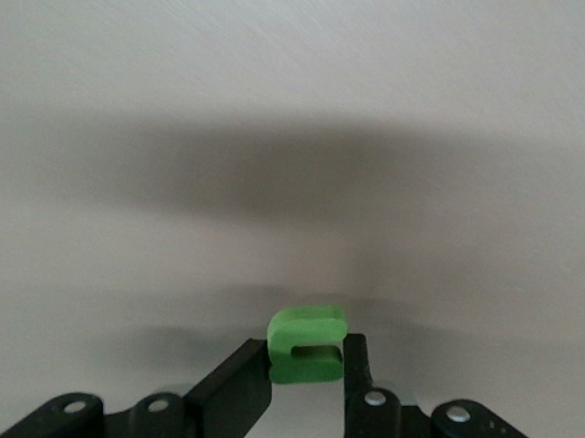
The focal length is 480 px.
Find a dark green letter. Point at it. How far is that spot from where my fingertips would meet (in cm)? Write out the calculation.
Where the fingertips would meet: at (300, 360), depth ≈ 16.4 cm
Dark green letter: at (307, 343), depth ≈ 15.0 cm
Forward = object depth - fingertip depth = 15.0 - 16.4 = -1.4 cm
Right of the fingertips ≈ 0.3 cm
Down from the fingertips ≈ -1.1 cm
Straight-line distance = √(forward² + right² + down²) = √((-1.4)² + 0.3² + (-1.1)²) = 1.8 cm
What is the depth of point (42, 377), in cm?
17.1
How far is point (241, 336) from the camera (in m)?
0.17
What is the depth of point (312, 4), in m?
0.15
